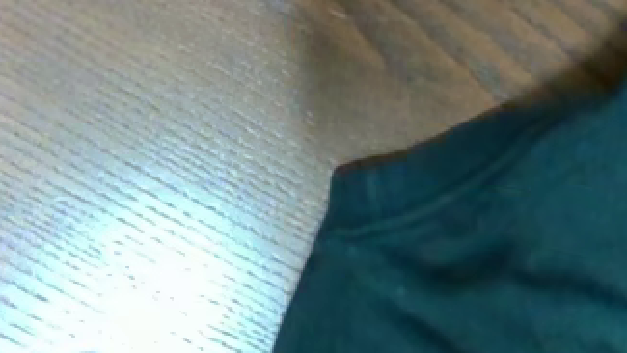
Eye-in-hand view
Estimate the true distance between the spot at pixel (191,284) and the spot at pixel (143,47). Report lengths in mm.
I get 85 mm.
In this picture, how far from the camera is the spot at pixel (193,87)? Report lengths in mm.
Looks like 226 mm.
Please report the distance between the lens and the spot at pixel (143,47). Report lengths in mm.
224 mm.
